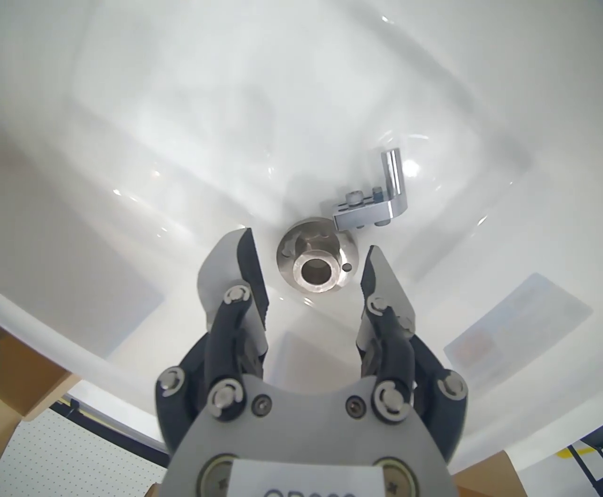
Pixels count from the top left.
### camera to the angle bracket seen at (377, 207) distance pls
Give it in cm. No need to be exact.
~13 centimetres

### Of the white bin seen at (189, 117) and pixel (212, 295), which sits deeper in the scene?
the white bin seen at (189, 117)

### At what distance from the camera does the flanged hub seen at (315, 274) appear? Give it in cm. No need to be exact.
~15 centimetres

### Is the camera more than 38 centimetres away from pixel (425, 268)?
no

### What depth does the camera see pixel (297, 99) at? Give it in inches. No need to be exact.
~5 inches

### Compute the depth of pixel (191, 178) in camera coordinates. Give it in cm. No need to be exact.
~14 centimetres

